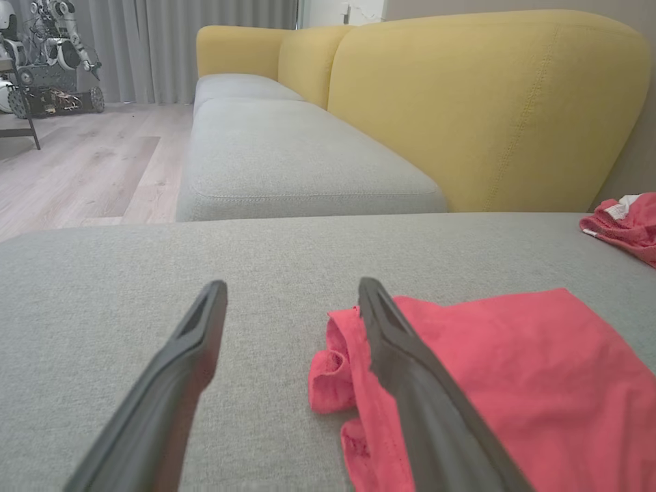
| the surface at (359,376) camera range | 0.188 metres. |
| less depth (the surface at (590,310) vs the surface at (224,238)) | The surface at (590,310). |
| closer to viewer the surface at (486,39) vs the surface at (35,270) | The surface at (35,270). |
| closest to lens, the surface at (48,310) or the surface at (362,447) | The surface at (362,447). |
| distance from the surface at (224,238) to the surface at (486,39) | 0.692 metres. |
